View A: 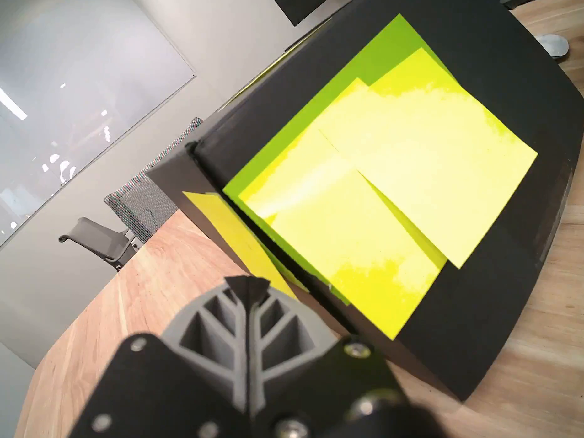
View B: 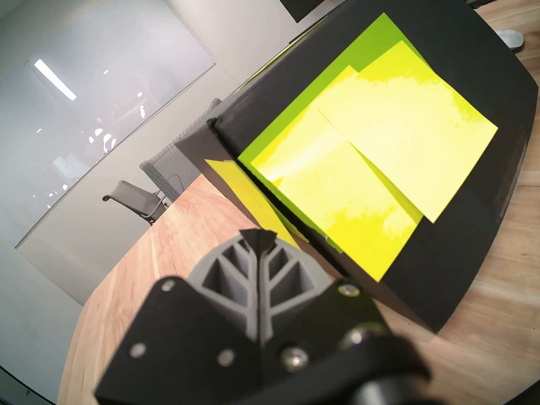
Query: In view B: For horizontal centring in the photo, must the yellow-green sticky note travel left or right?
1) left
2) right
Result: 1
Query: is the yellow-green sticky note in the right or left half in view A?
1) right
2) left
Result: 1
